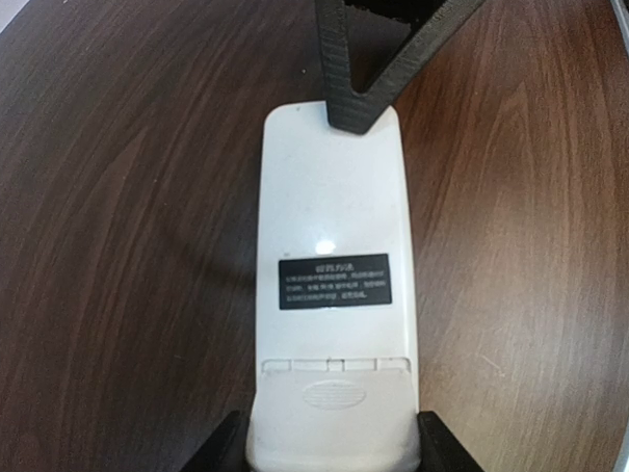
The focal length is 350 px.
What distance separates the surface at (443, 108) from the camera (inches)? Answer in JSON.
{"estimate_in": 5.9}

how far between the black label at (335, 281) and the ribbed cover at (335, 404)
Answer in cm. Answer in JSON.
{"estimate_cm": 3.9}

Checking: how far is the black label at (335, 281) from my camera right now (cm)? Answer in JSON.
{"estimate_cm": 11.2}

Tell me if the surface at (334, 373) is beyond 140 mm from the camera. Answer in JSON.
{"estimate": false}

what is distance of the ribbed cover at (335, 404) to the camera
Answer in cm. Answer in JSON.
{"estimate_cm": 9.3}

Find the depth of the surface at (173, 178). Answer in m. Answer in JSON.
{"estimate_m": 0.158}

